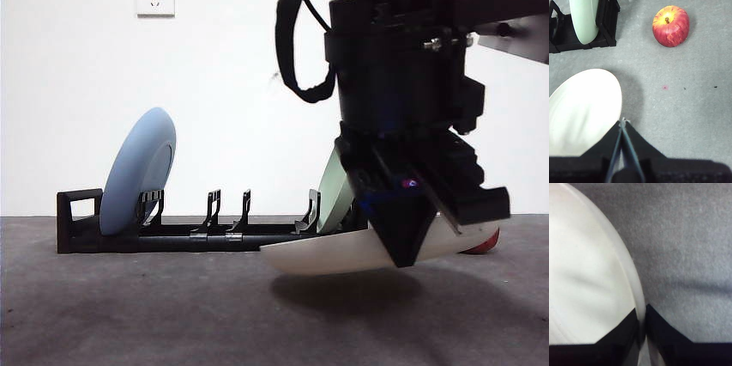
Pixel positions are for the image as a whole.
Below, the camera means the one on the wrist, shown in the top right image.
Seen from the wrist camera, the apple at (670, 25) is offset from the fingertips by 3.4 in to the right.
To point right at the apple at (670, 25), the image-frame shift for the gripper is up.
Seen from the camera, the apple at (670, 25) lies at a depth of 12.6 in.
